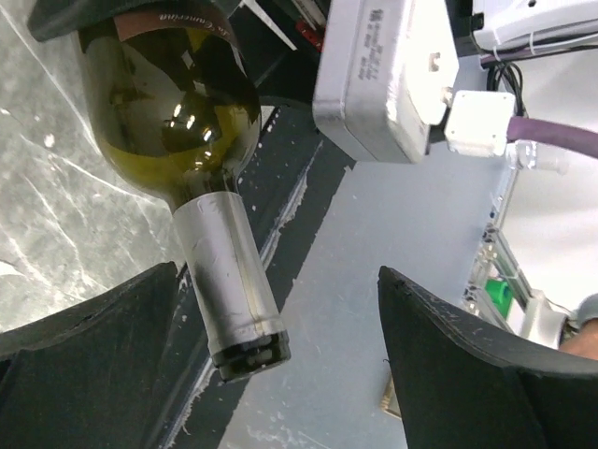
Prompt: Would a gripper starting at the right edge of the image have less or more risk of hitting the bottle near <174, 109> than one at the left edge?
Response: Less

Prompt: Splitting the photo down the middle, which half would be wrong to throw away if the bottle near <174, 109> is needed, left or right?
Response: Left

